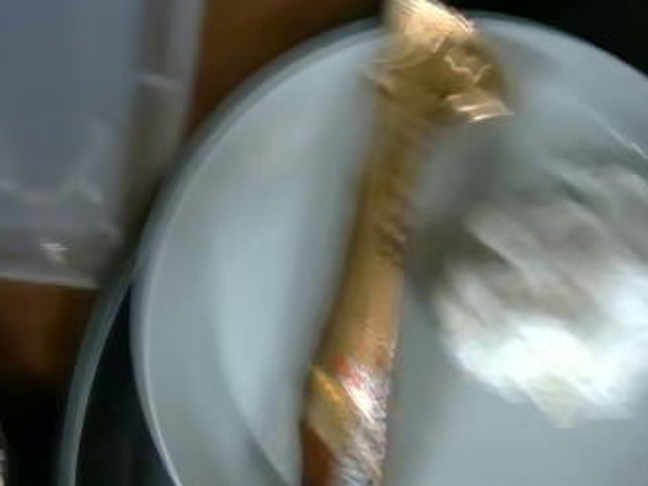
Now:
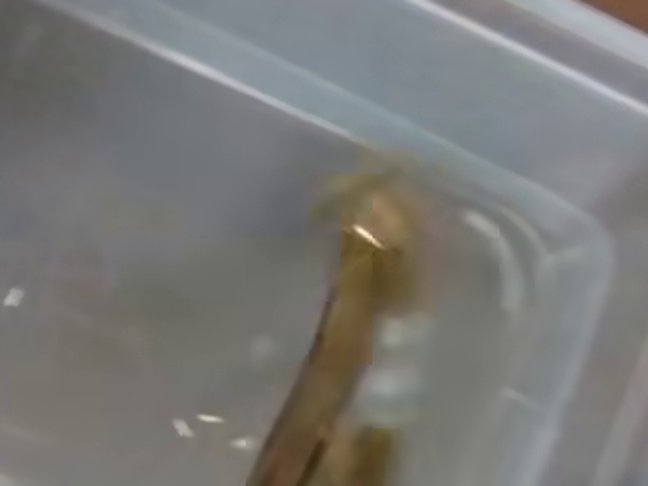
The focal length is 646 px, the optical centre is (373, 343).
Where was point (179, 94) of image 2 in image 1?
out of view
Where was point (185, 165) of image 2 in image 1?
out of view
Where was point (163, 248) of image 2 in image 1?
out of view
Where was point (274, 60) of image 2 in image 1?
out of view
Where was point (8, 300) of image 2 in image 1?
out of view
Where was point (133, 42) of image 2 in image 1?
out of view
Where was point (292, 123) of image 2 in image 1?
out of view
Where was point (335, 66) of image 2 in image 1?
out of view
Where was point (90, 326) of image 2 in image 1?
out of view
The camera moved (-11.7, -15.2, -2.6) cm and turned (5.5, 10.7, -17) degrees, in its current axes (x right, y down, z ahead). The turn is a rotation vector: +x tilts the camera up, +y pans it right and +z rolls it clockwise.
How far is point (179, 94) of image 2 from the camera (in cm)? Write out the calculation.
Match in image 1: out of view, so can't triangulate
Depth ≈ 23.5 cm
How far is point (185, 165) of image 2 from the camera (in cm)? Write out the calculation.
Match in image 1: out of view, so can't triangulate
Depth ≈ 23.4 cm
